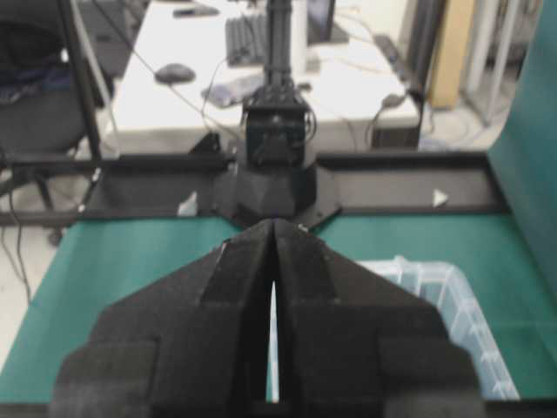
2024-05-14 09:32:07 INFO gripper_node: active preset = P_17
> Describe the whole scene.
The dark fingers of a gripper are in the foreground above a green work surface, where a clear, pale bin sits to the right. A black post on a wide base stands at the back of the surface, joined to a black metal rail. Beyond it is a white desk with a computer mouse, a keyboard and cables, and a dark chair is at the left.
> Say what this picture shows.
A dark gripper reaches over a green surface with a clear plastic bin on it, with a black metal frame and a white desk behind.
> The spot at [452, 297] from pixel [45, 331], distance, in cm?
roughly 48.8cm
> If I'm looking through this camera, how far away is pixel [227, 205], in cm?
roughly 89.1cm
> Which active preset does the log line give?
The log line gives the active preset as P_17.
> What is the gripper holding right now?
Nothing that can be seen
